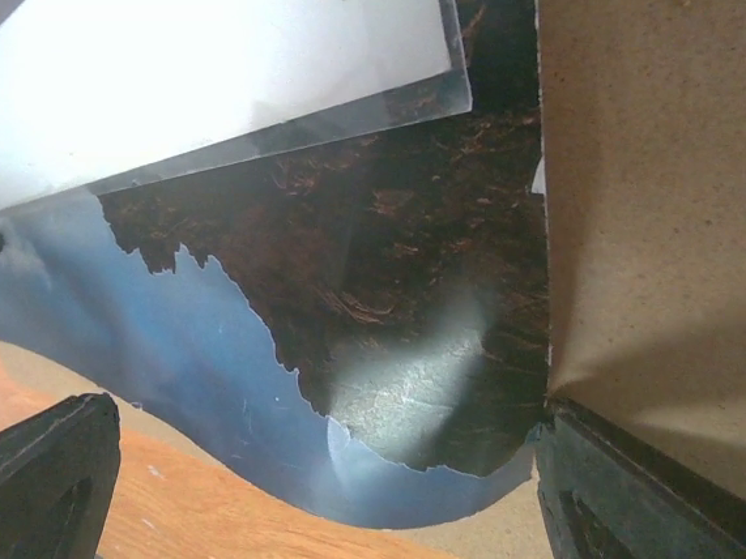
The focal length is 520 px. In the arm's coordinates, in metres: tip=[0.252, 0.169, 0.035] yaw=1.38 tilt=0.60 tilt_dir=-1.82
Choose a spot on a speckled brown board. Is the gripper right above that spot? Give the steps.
Speckled brown board: at (629, 193)
Where the gripper would land: (387, 359)
Error right in the image ≈ 0.037 m
Error up in the image ≈ 0.045 m
Image right, in the arm's axes = (cos(yaw), sin(yaw)) = (cos(1.38), sin(1.38)) = (0.190, 0.982)
Image up, in the arm's axes = (-sin(yaw), cos(yaw)) = (-0.982, 0.190)
Move = error right · image right + error up · image up = 0.037 · (0.190, 0.982) + 0.045 · (-0.982, 0.190) = (-0.037, 0.045) m
Target = tip + move = (0.252, 0.169) + (-0.037, 0.045) = (0.215, 0.214) m
Length of the move = √((-0.037)² + 0.045²) = 0.058 m
Lined up (within 0.02 m)? 0.058 ≥ 0.02, so no
